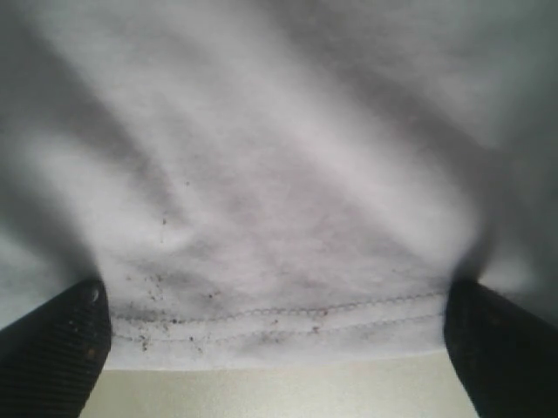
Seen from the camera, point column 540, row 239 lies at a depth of 0.11 m.
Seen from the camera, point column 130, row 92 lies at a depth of 0.10 m.
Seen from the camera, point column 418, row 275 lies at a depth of 0.12 m.
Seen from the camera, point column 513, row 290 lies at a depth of 0.11 m.
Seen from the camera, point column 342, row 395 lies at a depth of 0.13 m.
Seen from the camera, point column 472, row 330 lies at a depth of 0.11 m.
